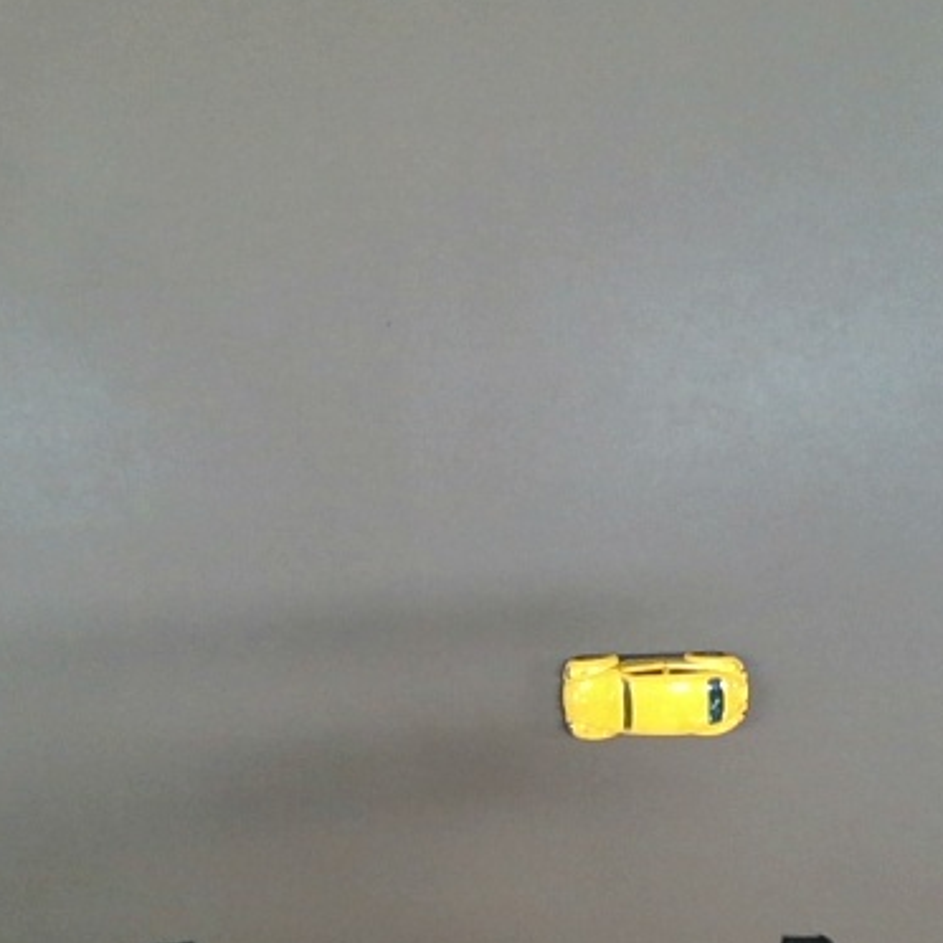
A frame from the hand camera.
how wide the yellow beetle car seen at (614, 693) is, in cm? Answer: Approximately 4.5 centimeters.
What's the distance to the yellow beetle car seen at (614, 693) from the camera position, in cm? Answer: Approximately 56.2 centimeters.
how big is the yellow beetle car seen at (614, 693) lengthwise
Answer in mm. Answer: I'd guess 106 millimeters.
